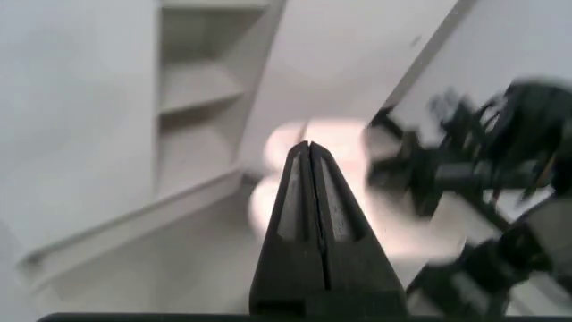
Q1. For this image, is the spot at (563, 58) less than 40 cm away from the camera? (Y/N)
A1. N

